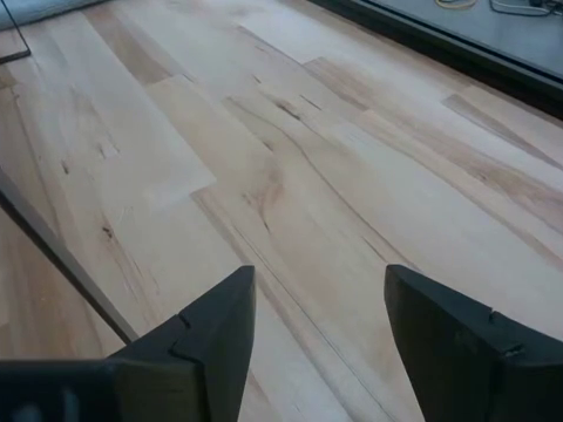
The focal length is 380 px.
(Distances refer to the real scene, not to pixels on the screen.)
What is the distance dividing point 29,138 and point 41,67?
126mm

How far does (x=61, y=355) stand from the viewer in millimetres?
177

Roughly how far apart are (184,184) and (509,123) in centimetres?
23.3

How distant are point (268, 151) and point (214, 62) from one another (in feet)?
0.481

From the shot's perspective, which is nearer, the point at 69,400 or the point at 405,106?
the point at 69,400

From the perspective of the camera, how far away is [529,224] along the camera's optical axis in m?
0.211

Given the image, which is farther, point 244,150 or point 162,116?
point 162,116

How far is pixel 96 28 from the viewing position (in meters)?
0.435

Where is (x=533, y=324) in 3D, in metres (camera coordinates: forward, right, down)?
(0.173, 0.116, 0.052)

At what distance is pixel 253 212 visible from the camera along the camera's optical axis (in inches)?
9.07

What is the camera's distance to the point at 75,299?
0.197m

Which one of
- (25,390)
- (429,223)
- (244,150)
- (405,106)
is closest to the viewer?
(25,390)

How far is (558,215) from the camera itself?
21.4 centimetres

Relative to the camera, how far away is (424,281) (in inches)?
3.56

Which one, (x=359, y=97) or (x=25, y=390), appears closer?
(x=25, y=390)

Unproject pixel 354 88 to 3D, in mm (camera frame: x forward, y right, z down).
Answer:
(314, 61, -101)

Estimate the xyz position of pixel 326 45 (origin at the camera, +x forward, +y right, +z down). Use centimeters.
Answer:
(37.0, 4.4, -16.2)

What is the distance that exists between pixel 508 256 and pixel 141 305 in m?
0.192

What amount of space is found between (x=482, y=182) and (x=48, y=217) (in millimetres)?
272

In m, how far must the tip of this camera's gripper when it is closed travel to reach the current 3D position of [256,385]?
0.081

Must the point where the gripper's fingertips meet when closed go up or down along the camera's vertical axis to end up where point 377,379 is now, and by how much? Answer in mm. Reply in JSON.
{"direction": "down", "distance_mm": 53}

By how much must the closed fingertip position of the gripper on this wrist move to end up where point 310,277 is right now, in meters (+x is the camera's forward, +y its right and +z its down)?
(0.089, 0.004, 0.015)

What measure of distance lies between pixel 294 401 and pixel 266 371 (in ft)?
0.058

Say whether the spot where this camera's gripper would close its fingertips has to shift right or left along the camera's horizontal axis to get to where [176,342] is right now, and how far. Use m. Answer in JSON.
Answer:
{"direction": "left", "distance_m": 0.029}

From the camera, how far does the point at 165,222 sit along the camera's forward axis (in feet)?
0.753

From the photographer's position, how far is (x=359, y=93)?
31.0 centimetres

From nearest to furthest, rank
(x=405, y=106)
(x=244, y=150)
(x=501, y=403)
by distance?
1. (x=501, y=403)
2. (x=244, y=150)
3. (x=405, y=106)
